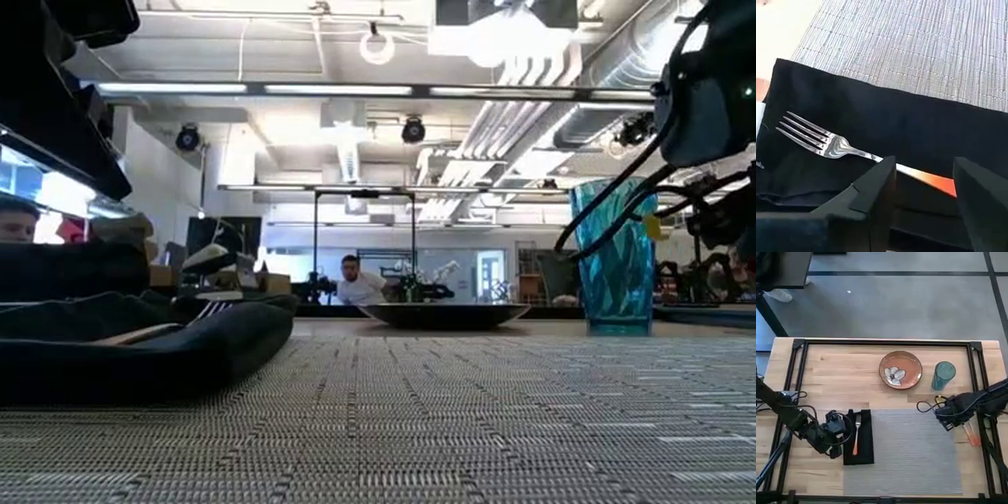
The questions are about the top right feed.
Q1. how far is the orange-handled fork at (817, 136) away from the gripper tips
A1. approx. 113 mm

